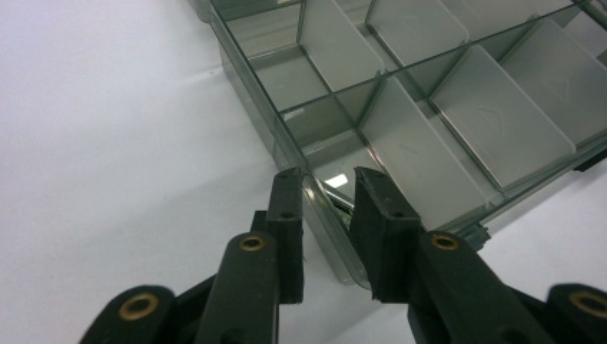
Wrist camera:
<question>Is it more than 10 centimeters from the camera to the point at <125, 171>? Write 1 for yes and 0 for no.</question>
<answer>1</answer>
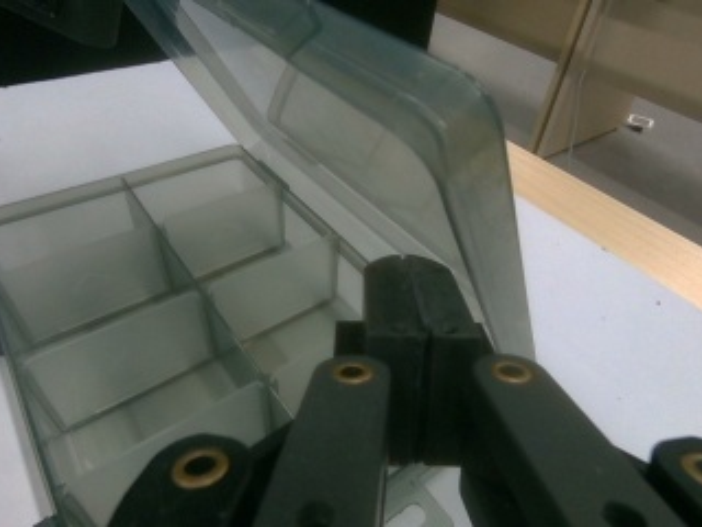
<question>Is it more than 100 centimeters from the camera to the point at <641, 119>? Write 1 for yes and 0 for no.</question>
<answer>1</answer>
